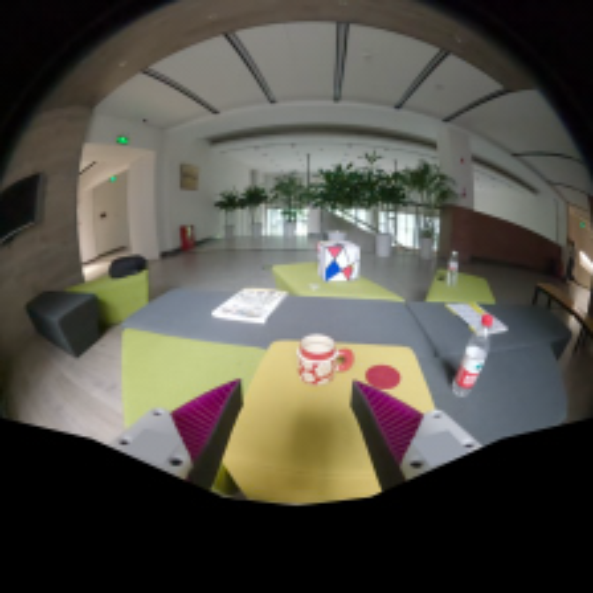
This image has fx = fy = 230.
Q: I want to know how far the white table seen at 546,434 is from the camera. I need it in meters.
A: This photo doesn't show any white table.
Q: What's the depth to the spot at 136,273? I need it in meters.
A: Roughly 1.61 meters from the viewpoint.
Q: As seen in the photo, which lies farther from the camera: the yellow-green tabletop seen at 297,438 or the spot at 191,157?
A: The spot at 191,157 is the more distant one.
Q: Along the viewing direction, how far away is the spot at 292,430? I need it in meters.
A: Looks like 0.39 meters.
